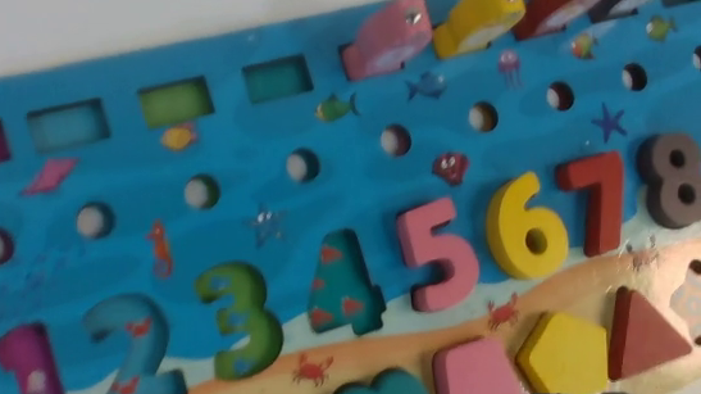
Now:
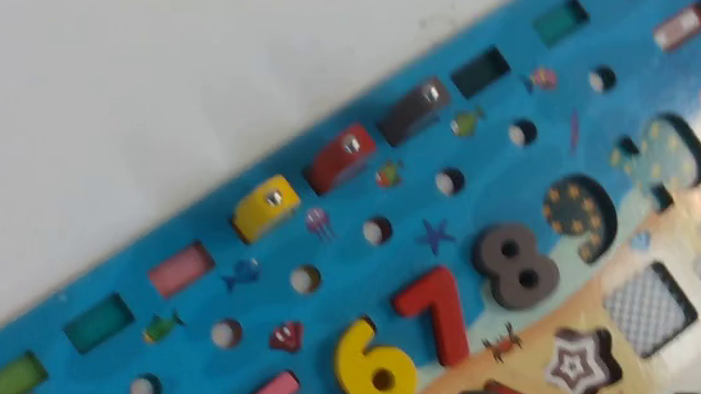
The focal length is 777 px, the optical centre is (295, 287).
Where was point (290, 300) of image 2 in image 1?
[463, 132]
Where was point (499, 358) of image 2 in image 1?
[637, 268]
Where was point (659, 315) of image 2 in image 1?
out of view
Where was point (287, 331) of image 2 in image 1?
[453, 162]
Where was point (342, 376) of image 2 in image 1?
[499, 224]
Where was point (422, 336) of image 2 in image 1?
[575, 216]
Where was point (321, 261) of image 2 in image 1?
[501, 104]
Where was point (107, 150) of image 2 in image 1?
out of view
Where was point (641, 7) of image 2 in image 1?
out of view
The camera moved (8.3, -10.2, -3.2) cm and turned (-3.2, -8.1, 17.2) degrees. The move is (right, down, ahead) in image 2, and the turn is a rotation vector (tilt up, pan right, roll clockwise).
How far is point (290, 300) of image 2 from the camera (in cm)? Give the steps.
Same point in image 1: (463, 132)
Lens distortion: small
Corrected for the turn = (463, 132) rotated by (3.2, 8.1, -17.2) degrees = (520, 18)
Parallax in y = 18 − 300 = -282 px
Pixels from centre = 18 − 287 = -269 px
Depth = (focal length × move down − pixels from centre × move ahead) / parallax = (777 × (-10.2) − (-269) × (-3.2)) / (-282) = (-7925.4 − 860.8) / (-282) = -8786.2 / (-282) = 31.2 cm
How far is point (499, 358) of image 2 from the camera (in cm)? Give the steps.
Same point in image 1: (637, 268)
Lens distortion: small
Corrected for the turn = (637, 268) rotated by (3.2, 8.1, -17.2) degrees = (749, 96)
Parallax in y = 96 − 358 = -262 px
Pixels from centre = 96 − 287 = -191 px
Depth = (focal length × move down − pixels from centre × move ahead) / parallax = (777 × (-10.2) − (-191) × (-3.2)) / (-262) = (-7925.4 − 611.2) / (-262) = -8536.6 / (-262) = 32.6 cm
